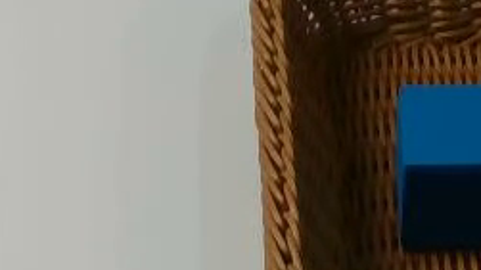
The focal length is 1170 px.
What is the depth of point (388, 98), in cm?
58.7
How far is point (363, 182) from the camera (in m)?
0.55
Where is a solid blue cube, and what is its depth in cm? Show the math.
Pixel: (460, 136)
Edges: (460, 85), (460, 247)
Apparent size = 247 - 85 = 162 px
Physical size ≈ 7.0 cm
Distance = focal length × physical size / apparent size = 1170 × 7.0 / 162 = 50.6 cm
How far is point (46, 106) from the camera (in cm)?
60.1
